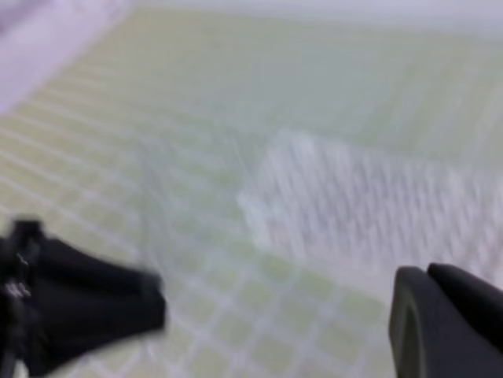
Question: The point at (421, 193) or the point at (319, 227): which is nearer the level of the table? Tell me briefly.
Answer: It's the point at (319, 227).

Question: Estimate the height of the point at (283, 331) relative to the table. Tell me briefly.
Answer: Its height is 0.0 in.

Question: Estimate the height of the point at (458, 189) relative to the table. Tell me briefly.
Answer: It's 2.3 in up.

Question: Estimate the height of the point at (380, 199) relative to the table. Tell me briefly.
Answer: It's 1.4 in up.

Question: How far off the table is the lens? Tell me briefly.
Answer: It's 15.9 in up.

